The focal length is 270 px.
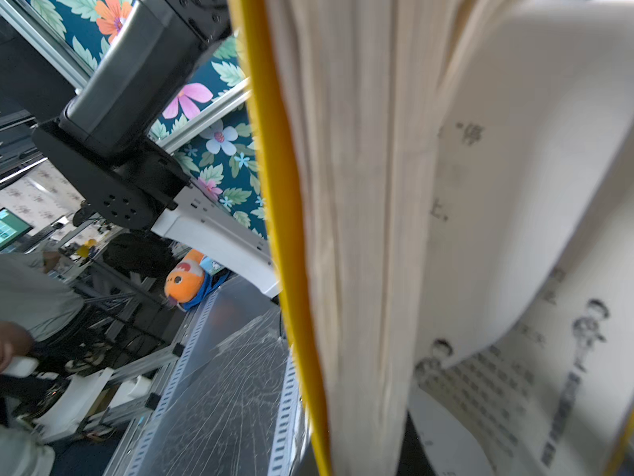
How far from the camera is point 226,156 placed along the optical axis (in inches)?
27.91

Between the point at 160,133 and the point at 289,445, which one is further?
the point at 160,133

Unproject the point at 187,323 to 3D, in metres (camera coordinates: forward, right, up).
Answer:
(0.926, -0.400, -0.251)

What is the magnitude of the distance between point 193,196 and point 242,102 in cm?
30.8

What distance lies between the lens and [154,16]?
240mm

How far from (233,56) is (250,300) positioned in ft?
1.830

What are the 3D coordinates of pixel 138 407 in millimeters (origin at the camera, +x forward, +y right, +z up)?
(747, -433, -391)

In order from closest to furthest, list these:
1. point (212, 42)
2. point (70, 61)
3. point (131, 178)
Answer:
point (212, 42)
point (131, 178)
point (70, 61)

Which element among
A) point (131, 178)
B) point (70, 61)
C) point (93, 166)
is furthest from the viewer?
point (70, 61)

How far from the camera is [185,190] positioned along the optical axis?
409 millimetres

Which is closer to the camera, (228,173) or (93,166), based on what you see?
(93,166)

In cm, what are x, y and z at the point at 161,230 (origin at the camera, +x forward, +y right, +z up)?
(38.6, -19.9, 1.0)

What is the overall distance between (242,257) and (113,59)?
25.0 cm

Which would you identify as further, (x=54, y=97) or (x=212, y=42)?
(x=54, y=97)

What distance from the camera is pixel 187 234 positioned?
0.400 meters

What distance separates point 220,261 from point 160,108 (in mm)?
203

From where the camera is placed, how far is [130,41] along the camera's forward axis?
10.07 inches

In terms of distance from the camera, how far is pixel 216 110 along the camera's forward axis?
0.639 meters

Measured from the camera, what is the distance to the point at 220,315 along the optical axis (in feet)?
2.715

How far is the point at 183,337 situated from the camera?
877 millimetres

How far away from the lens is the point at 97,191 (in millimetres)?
333

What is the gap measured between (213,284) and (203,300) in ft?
0.188

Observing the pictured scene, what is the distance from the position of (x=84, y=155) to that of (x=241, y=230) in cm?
19.2
